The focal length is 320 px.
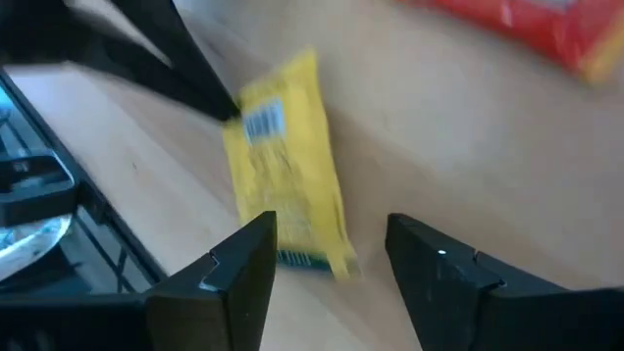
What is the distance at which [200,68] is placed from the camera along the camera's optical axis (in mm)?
119

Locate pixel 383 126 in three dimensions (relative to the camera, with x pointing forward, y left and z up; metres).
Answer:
(0.102, -0.023, 0.015)

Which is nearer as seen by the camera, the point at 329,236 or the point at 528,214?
the point at 528,214

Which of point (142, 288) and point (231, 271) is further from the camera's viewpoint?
point (142, 288)

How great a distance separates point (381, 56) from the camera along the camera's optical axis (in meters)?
0.099

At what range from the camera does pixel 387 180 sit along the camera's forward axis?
0.103 meters

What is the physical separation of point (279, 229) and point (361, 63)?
68 millimetres

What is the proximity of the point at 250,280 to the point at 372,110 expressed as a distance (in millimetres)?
64

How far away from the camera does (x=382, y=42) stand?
0.322ft

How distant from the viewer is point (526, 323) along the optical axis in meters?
0.051

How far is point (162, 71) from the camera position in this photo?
0.387ft

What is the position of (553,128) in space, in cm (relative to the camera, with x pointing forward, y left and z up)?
(7.8, -5.9, 1.1)

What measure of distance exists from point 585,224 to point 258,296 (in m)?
0.082

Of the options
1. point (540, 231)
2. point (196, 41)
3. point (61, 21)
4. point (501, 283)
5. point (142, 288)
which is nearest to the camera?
point (501, 283)

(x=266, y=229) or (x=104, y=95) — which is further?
(x=104, y=95)

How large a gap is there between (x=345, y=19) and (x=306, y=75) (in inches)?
0.87

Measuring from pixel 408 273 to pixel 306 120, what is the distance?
58 millimetres

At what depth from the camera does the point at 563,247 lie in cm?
8.1

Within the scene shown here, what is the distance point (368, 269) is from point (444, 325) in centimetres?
3.9

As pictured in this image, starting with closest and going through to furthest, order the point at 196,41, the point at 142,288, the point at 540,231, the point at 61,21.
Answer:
the point at 540,231, the point at 61,21, the point at 196,41, the point at 142,288

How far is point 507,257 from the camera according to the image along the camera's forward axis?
3.46 inches

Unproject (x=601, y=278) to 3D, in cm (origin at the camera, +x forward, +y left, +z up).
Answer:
(7.8, -7.0, -2.5)

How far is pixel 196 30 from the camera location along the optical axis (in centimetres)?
14.0
